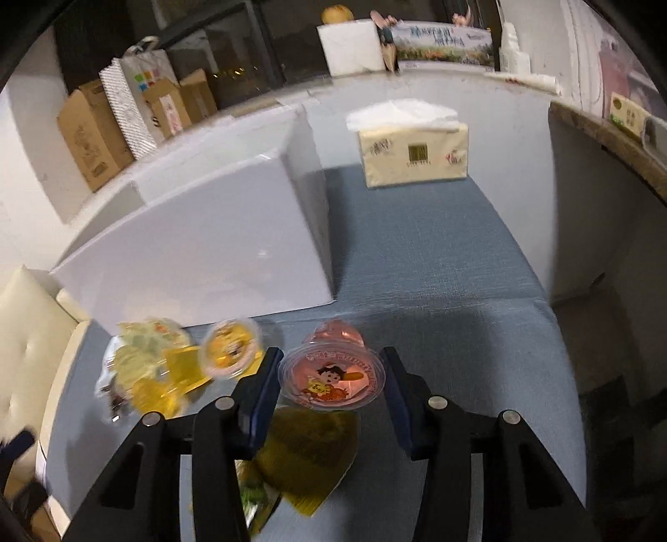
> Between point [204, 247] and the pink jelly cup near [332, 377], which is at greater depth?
Point [204, 247]
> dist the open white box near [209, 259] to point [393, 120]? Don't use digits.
Two hundred thirty-nine millimetres
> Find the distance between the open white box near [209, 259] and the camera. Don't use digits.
One hundred fifty-three millimetres
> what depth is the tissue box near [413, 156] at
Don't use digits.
Two hundred sixty-one millimetres
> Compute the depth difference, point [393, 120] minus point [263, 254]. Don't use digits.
Seventy-nine millimetres
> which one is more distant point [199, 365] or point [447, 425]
Point [199, 365]
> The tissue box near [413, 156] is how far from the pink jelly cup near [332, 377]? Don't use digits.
Two hundred sixty-four millimetres
